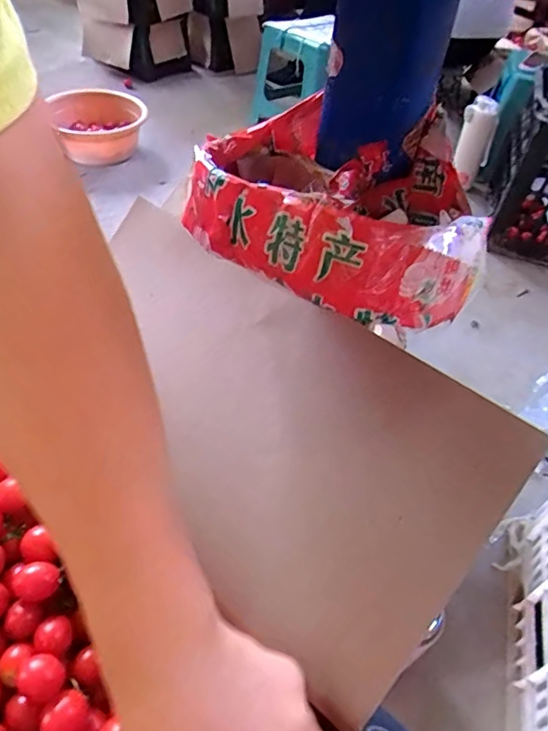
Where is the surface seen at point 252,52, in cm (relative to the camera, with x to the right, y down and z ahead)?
(-7.2, -103.5, 167.2)

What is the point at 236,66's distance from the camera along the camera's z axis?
1696 millimetres

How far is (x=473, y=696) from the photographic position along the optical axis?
21.55 inches

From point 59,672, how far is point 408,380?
264 millimetres

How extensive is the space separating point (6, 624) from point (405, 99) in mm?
376

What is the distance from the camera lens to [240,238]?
0.243 m

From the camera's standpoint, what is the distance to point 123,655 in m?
0.213

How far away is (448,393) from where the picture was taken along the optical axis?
289mm

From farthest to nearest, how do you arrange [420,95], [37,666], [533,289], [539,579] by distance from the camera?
[533,289] > [539,579] > [37,666] > [420,95]

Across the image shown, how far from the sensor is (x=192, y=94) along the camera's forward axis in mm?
1702

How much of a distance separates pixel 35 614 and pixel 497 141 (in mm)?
1426

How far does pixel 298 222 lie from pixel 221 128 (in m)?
1.623

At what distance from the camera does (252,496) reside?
33.1 centimetres

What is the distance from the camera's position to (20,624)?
313mm

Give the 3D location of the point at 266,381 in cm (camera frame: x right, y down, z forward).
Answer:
(-0.5, 1.1, 34.0)

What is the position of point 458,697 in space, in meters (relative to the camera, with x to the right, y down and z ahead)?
(0.201, 0.361, 0.549)

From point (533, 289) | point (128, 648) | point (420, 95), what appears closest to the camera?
point (128, 648)

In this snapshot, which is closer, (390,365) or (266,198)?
(266,198)

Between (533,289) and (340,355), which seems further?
(533,289)

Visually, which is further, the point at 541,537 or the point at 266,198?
the point at 541,537

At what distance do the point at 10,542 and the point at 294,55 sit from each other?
4.536 ft

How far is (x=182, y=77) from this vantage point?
171.7 centimetres

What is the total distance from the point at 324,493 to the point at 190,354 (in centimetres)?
13.8
